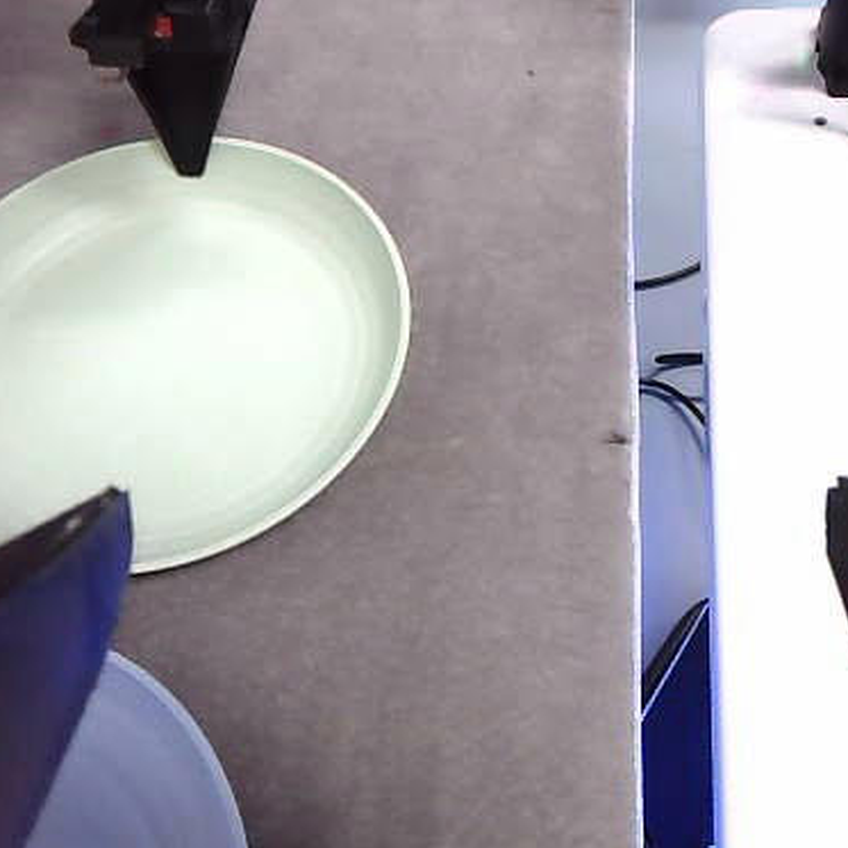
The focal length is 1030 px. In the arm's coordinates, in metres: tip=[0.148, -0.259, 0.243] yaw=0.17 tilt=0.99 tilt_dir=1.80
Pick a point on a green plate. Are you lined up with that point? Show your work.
Green plate: pixel (148, 353)
Spot straight below the gripper: (558, 839)
Error right in the image ≈ -0.160 m
Error up in the image ≈ 0.181 m
Image right, in the arm's axes = (cos(yaw), sin(yaw)) = (cos(0.17), sin(0.17)) = (0.986, 0.169)
Image up, in the arm's axes = (-sin(yaw), cos(yaw)) = (-0.169, 0.986)
Move = error right × image right + error up × image up = -0.160 × (0.986, 0.169) + 0.181 × (-0.169, 0.986) = (-0.188, 0.151) m
Goal = tip + move = (0.148, -0.259) + (-0.188, 0.151) = (-0.040, -0.108) m
Distance to move = √((-0.188)² + 0.151²) = 0.241 m
Lined up (within 0.02 m)? 0.241 ≥ 0.02, so no
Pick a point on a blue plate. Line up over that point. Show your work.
Blue plate: pixel (148, 787)
Spot straight below the gripper: (558, 839)
Error right in the image ≈ -0.126 m
Error up in the image ≈ 0.015 m
Image right, in the arm's axes = (cos(yaw), sin(yaw)) = (cos(0.17), sin(0.17)) = (0.986, 0.169)
Image up, in the arm's axes = (-sin(yaw), cos(yaw)) = (-0.169, 0.986)
Move = error right × image right + error up × image up = -0.126 × (0.986, 0.169) + 0.015 × (-0.169, 0.986) = (-0.127, -0.007) m
Goal = tip + move = (0.148, -0.259) + (-0.127, -0.007) = (0.021, -0.266) m
Distance to move = √((-0.127)² + (-0.007)²) = 0.127 m
Lined up to begin with (within 0.02 m)? 0.127 ≥ 0.02, so no
